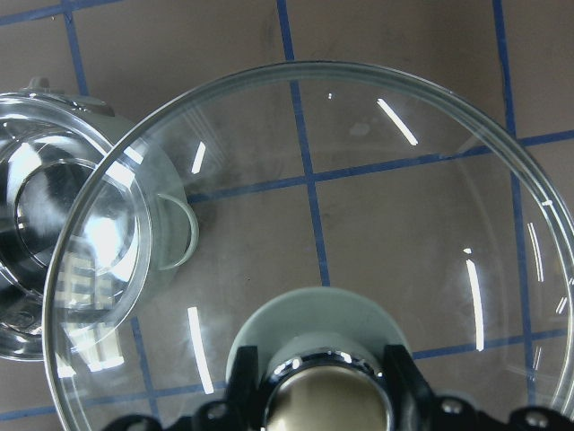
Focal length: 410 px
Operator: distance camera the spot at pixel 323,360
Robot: approximately 13.2cm
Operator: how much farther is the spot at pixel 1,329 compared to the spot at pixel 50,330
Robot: approximately 22.1cm
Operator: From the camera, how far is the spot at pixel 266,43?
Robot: approximately 46.8cm
